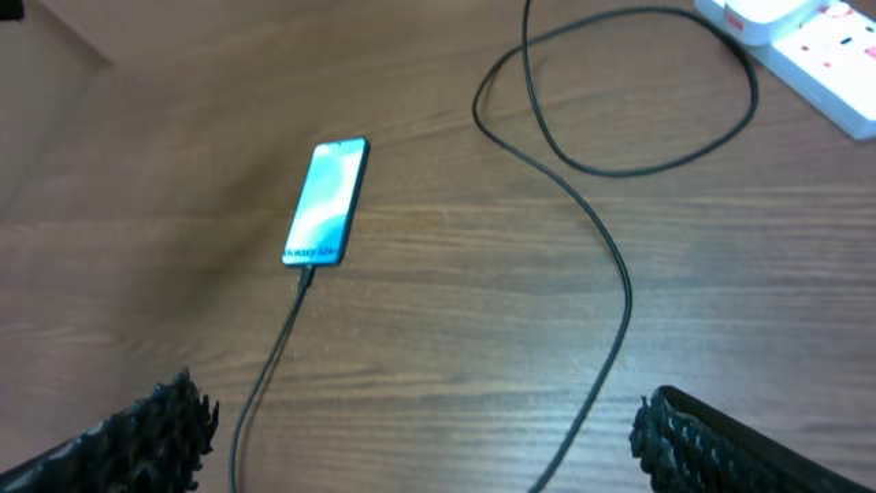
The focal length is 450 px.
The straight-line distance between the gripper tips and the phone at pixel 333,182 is 43 centimetres.
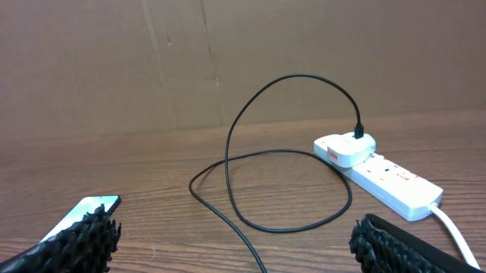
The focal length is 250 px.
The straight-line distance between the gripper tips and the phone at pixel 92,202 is 42 centimetres.
